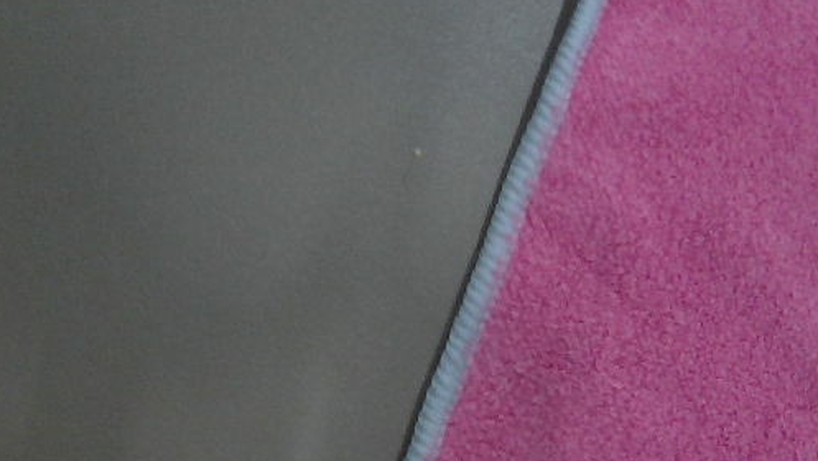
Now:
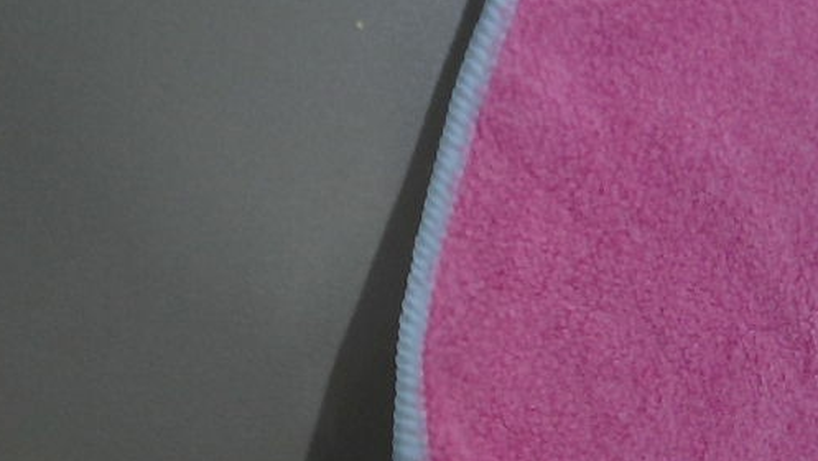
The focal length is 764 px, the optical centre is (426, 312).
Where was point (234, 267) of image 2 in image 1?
[305, 344]
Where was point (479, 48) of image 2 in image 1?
[531, 144]
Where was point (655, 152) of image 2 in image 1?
[699, 238]
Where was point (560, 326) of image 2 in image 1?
[607, 404]
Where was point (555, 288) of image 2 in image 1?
[603, 368]
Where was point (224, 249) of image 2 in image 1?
[297, 327]
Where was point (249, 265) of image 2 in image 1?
[319, 343]
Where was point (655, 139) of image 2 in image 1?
[700, 226]
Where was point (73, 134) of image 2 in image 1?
[165, 220]
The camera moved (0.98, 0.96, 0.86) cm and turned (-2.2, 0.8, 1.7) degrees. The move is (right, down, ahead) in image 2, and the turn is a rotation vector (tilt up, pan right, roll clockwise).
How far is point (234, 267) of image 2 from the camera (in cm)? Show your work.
Match in image 1: (305, 344)
Lens distortion: small
Corrected for the turn = (305, 344) rotated by (2.2, -0.8, -1.7) degrees = (295, 318)
Parallax in x = 295 - 234 = 61 px
Pixels from centre = 295 - 426 = -131 px
Depth = (focal length * move right - pixels from centre * move ahead) / parallax = (764 * 0.98 - (-131) * 0.86) / 61 = (748.72 - (-112.66)) / 61 = 861.38 / 61 = 14.1 cm
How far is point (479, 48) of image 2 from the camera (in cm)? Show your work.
Match in image 1: (531, 144)
Lens distortion: small
Corrected for the turn = (531, 144) rotated by (2.2, -0.8, -1.7) degrees = (516, 110)
Parallax in y = 110 - 48 = 62 px
Pixels from centre = 110 - 312 = -202 px
Depth = (focal length * move down - pixels from centre * move ahead) / parallax = (764 * 0.96 - (-202) * 0.86) / 62 = (733.44 - (-173.72)) / 62 = 907.16 / 62 = 14.6 cm
